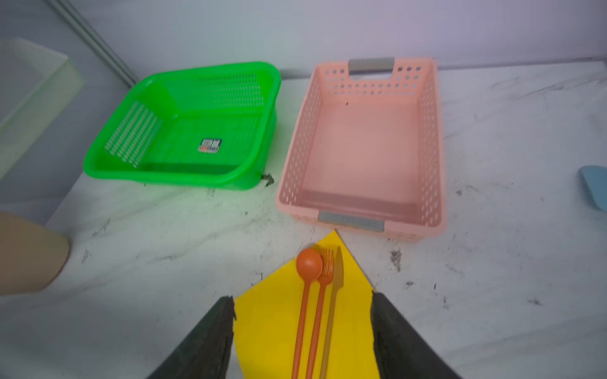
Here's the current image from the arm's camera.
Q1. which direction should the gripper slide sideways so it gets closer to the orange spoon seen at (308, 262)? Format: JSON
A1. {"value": "right"}

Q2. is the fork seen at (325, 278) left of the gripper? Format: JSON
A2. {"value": false}

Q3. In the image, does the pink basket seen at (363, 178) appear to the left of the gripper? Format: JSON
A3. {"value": false}

